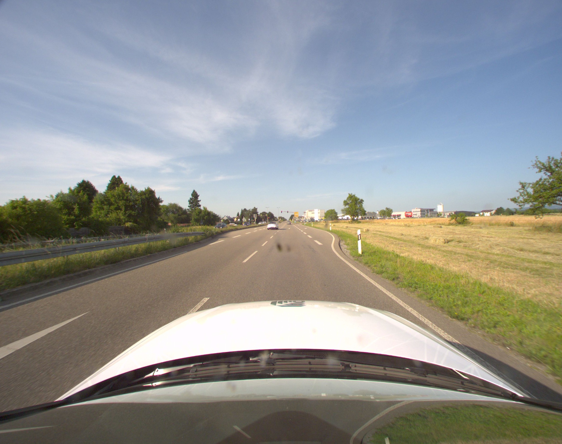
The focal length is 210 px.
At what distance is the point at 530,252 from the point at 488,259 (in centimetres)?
260

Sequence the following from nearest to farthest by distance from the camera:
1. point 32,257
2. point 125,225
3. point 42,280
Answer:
point 42,280, point 32,257, point 125,225

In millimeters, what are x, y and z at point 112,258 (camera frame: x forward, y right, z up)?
(7118, -5833, -1249)

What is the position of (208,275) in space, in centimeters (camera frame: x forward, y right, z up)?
(594, -215, -152)

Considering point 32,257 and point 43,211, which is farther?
point 43,211

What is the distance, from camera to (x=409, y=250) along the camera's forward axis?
37.6 ft

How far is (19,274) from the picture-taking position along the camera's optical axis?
4.91 metres

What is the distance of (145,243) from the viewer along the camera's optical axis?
9815 millimetres

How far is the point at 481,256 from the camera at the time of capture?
9372 millimetres

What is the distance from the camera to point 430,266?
22.2 ft

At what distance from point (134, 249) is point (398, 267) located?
33.6 ft

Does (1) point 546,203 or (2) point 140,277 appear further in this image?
(1) point 546,203

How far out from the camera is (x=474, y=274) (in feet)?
20.8

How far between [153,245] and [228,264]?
4.93m

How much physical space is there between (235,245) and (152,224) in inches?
1377

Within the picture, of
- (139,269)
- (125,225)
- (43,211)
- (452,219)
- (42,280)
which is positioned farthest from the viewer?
(125,225)

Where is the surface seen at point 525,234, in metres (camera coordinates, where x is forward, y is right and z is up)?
(16.59, 18.97, -1.08)

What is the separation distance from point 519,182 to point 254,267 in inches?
941

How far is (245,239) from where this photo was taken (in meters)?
17.9

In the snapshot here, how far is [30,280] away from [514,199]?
93.6ft

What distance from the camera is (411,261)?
7979 millimetres

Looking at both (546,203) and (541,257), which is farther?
(546,203)

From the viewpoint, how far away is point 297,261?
7.85 metres
